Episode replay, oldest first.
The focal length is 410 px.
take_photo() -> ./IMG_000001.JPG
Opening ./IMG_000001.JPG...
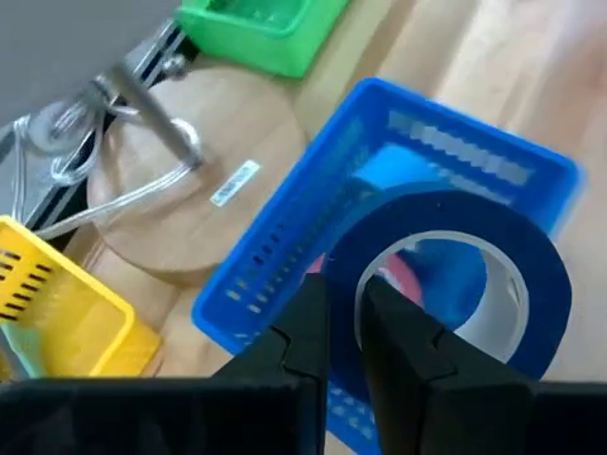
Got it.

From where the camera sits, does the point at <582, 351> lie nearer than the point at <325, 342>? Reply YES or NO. NO
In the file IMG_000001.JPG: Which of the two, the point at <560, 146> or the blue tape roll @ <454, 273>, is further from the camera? the point at <560, 146>
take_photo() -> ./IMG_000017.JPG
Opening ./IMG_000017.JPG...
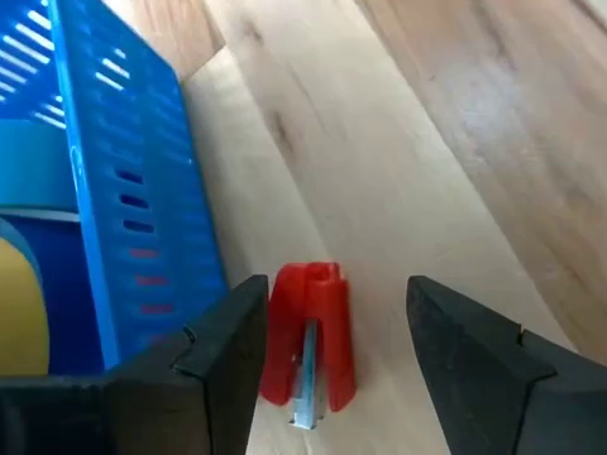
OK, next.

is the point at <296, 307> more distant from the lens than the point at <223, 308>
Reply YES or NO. YES
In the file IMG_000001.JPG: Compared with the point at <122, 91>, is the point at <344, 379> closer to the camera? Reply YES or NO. YES
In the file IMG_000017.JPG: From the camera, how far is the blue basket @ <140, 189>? 0.110m
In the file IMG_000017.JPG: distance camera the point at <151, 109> 0.130m
